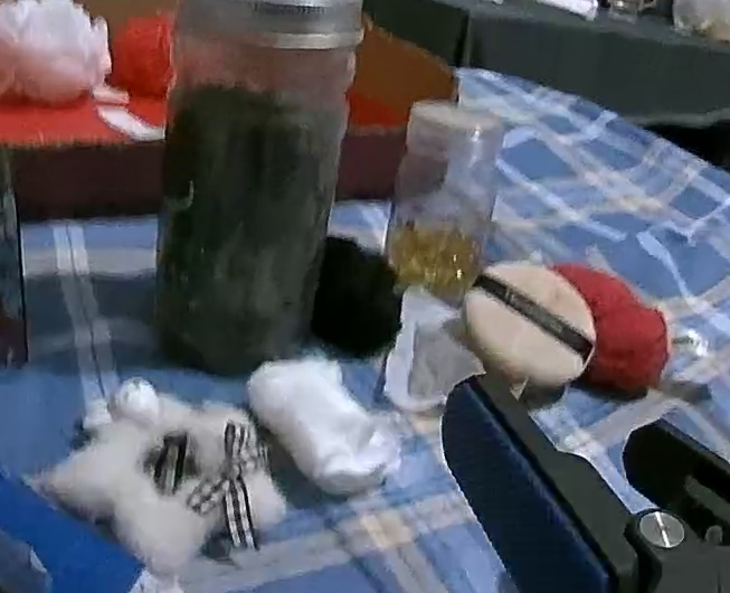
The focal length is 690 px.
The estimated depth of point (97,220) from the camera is 293 mm.
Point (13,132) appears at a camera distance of 356 mm.
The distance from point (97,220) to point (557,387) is 211 mm.
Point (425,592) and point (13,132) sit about 335 mm from each other.
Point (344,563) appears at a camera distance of 179 mm.
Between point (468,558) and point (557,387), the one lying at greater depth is point (557,387).
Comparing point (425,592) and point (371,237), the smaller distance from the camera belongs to point (425,592).
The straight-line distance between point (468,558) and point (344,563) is 37 mm.
